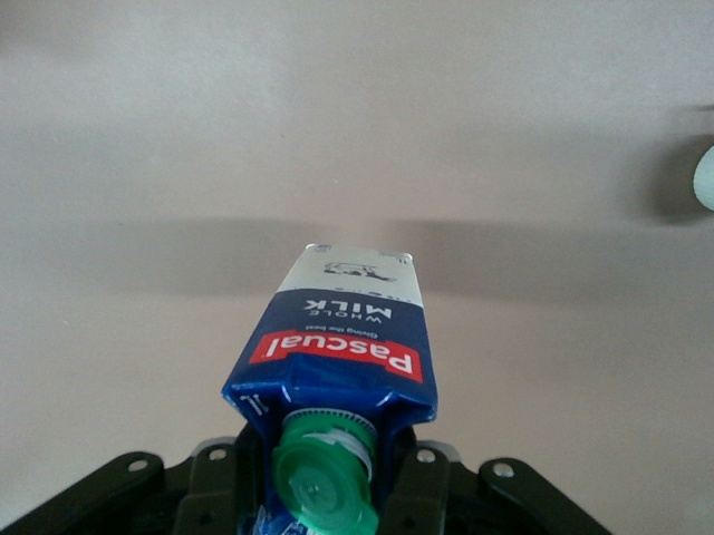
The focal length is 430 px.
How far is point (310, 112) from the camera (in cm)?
41.1
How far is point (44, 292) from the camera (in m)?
0.500
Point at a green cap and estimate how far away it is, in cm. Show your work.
Location: (324, 456)
Endpoints: (272, 472), (370, 472)
Size in the image = 370 − 272 = 98 px
Physical size ≈ 2.8 cm
Depth = focal length × physical size / size in the image = 430 × 2.8 / 98 = 12.3 cm
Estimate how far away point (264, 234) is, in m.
0.459
